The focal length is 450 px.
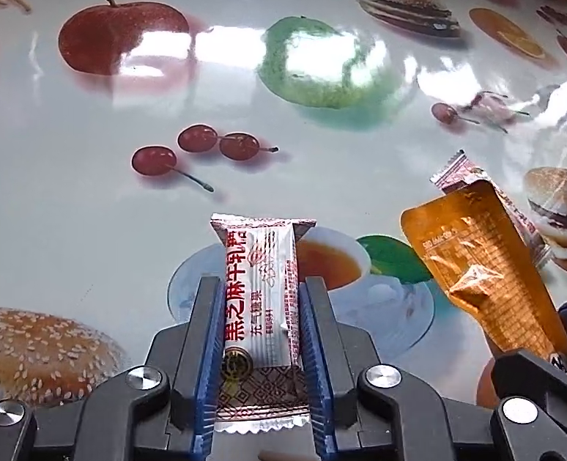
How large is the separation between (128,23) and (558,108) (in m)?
0.319

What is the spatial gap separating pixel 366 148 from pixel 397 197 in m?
0.032

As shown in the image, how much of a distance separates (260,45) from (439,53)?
0.134 m

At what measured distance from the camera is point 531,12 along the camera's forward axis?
39.2 centimetres

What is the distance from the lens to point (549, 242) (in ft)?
0.725

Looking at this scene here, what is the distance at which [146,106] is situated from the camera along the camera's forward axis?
21.7cm

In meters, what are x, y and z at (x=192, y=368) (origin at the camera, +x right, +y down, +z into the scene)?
(-0.018, 0.027, 0.085)

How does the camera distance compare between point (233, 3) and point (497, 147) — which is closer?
point (497, 147)

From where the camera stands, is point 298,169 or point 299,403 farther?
point 298,169

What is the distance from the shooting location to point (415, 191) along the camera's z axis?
0.221 meters

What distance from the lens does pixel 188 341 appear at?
94 mm

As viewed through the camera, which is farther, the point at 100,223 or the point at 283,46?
the point at 283,46

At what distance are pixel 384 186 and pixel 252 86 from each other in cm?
9.0

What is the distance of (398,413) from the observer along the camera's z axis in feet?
0.243

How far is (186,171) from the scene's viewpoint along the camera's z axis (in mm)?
201

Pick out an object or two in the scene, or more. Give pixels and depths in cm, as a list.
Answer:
- fruit-print tablecloth (41, 162): 18.7 cm
- pouch (480, 272): 14.9 cm

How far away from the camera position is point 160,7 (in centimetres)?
26.5

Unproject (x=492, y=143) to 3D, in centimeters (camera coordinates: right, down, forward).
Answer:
(13.0, -5.1, 25.5)
